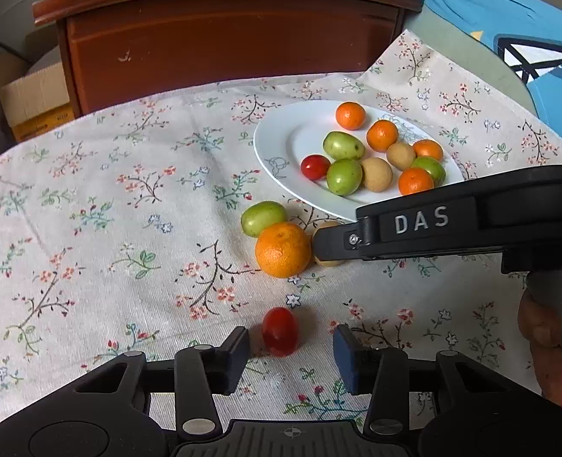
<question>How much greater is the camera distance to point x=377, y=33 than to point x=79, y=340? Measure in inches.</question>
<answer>9.4</answer>
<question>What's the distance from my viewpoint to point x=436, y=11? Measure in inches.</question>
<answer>13.5</answer>
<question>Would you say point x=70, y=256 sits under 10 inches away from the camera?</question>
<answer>yes</answer>
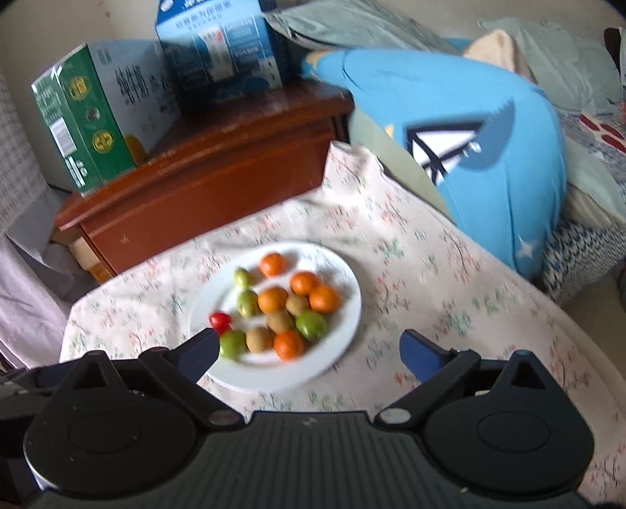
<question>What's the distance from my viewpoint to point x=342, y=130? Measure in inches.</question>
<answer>16.2</answer>
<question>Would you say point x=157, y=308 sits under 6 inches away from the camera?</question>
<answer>no</answer>
